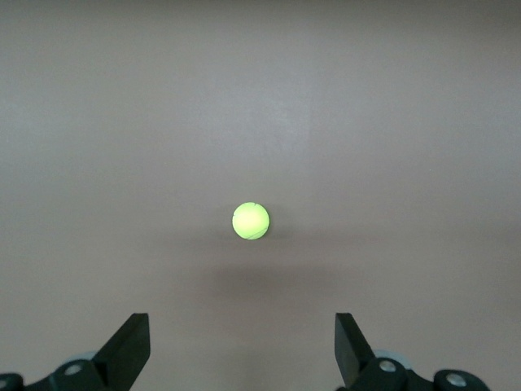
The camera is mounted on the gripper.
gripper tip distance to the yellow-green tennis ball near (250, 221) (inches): 15.0
